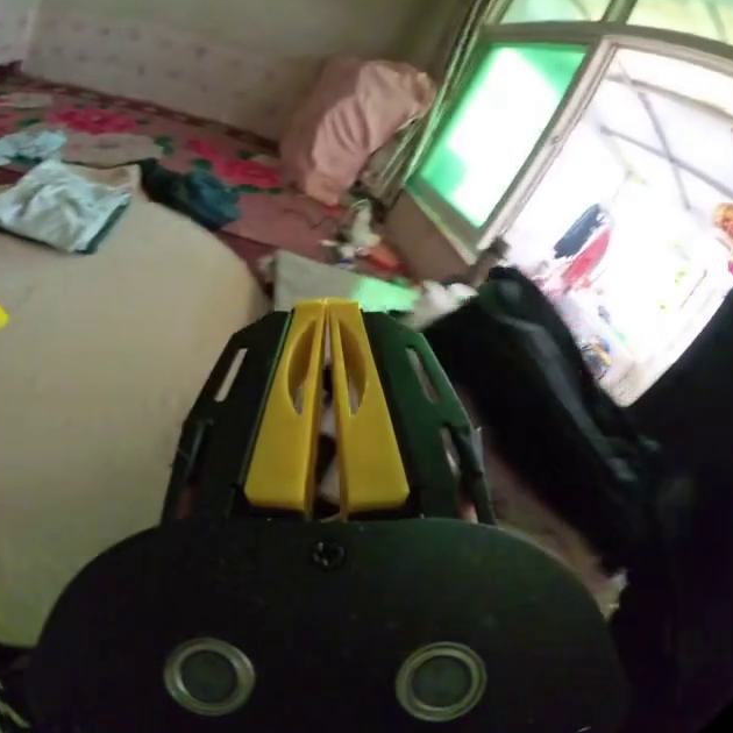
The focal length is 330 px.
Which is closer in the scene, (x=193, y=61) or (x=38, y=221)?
(x=38, y=221)

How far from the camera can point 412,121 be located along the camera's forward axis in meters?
1.411

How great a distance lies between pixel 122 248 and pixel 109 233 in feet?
0.216

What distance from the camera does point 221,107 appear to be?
170.5 centimetres

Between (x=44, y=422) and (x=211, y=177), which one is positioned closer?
(x=44, y=422)

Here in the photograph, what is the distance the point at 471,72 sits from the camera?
52.44 inches

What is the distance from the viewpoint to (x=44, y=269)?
0.417 meters

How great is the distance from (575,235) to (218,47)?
391.3cm

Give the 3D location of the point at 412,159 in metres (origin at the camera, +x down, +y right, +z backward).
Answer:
(-1.114, 0.282, -1.553)

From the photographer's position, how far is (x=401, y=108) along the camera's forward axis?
133.8 cm

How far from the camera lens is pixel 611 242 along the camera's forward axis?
9.961 ft

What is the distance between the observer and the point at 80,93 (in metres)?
1.151

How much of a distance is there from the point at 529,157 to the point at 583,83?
45.4cm

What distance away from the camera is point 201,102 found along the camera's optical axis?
64.47 inches

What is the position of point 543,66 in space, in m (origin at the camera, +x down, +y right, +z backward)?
(-1.368, 0.938, -1.016)

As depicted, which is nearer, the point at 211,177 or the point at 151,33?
the point at 211,177

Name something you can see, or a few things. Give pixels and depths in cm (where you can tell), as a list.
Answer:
- floral bed (112, 144): 92.4 cm
- black pants (540, 403)

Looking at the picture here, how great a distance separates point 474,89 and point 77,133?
2170 millimetres
